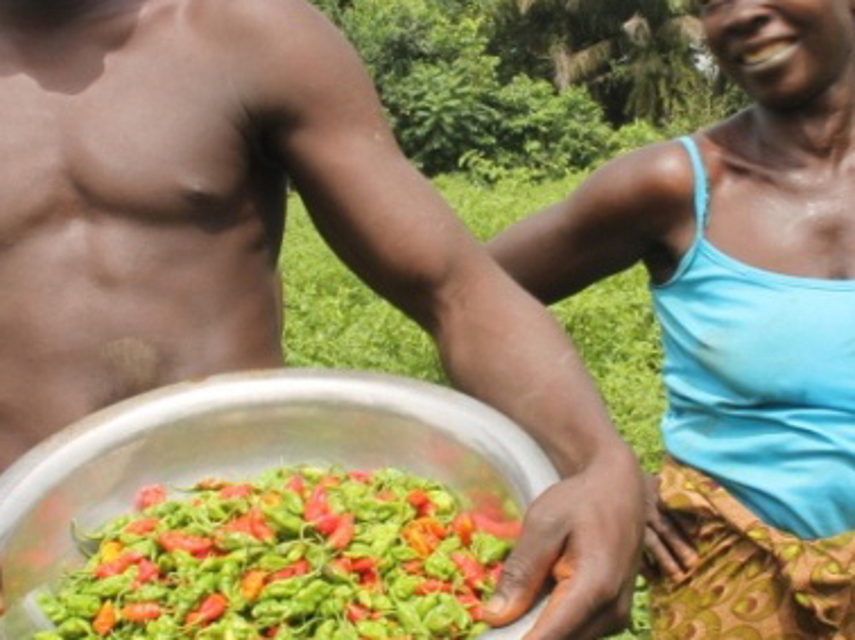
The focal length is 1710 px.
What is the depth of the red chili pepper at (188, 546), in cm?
156.6
